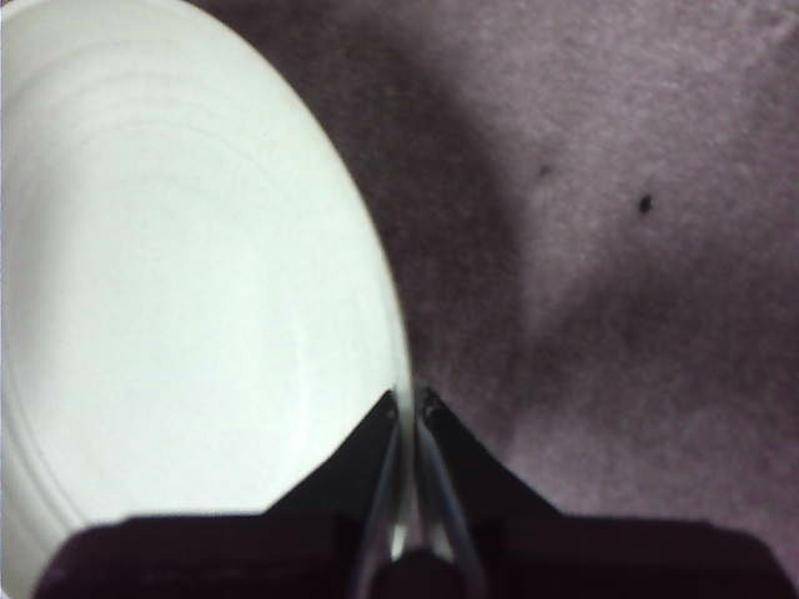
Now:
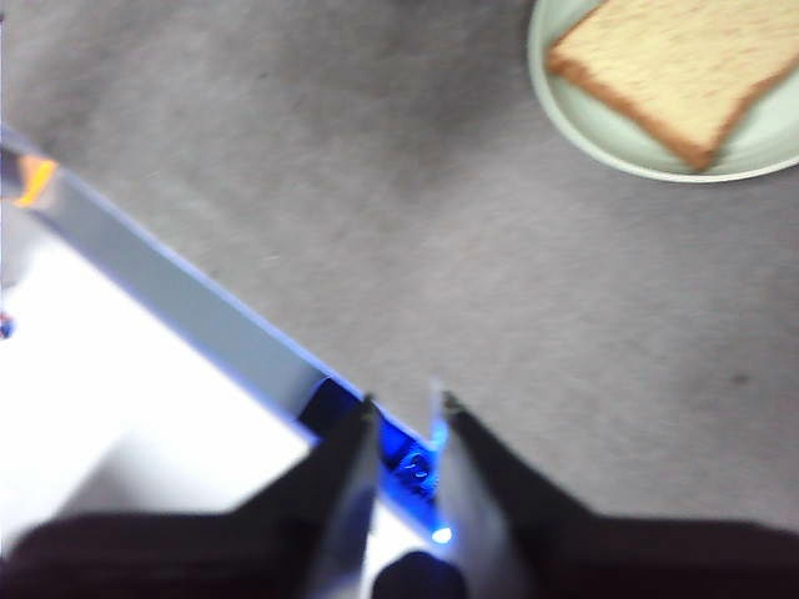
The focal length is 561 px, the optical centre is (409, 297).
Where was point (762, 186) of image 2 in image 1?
out of view
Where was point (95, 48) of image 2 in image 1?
out of view
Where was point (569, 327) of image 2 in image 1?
out of view
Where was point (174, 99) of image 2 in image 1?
out of view
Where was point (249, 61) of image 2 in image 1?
out of view
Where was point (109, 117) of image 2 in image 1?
out of view
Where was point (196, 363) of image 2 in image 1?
out of view
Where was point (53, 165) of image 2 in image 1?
out of view
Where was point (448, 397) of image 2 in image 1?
on the gripper
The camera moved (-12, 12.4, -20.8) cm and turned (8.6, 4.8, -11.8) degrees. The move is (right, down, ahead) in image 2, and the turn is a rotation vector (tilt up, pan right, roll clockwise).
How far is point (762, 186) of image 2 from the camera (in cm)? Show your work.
Same point in image 1: out of view, so can't triangulate
Depth by eye ≈ 31.8 cm
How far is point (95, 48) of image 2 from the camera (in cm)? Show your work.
Same point in image 1: out of view, so can't triangulate
Depth by eye ≈ 49.8 cm
